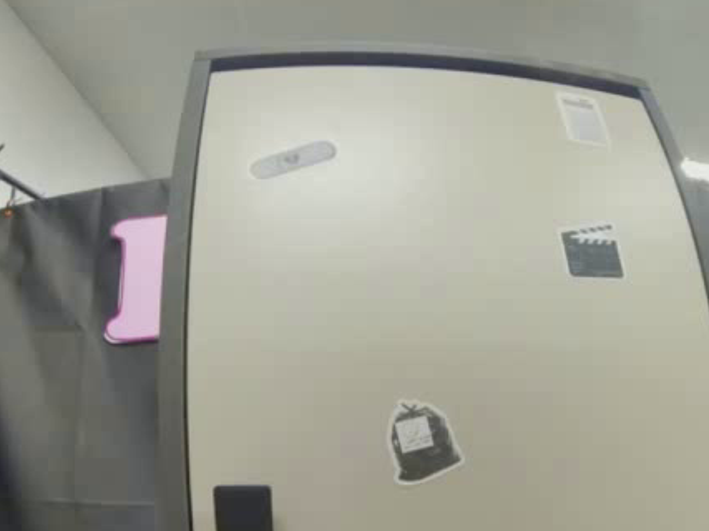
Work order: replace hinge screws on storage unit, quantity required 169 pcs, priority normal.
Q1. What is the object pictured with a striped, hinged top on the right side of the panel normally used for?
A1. Marking takes when filming

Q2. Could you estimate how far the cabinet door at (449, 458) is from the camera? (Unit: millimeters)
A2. 303

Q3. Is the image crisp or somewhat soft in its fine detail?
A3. It is somewhat soft, with fine details looking blurred.

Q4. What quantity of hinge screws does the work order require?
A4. The work order requires 169 pcs.

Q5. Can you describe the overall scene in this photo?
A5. A large pale panel with a dark grey frame fills most of the view, with several black, white and grey stickers or pictures on it. To the left, a pink shape stands out against dark, creased material. A plain light-coloured wall or ceiling is visible above.

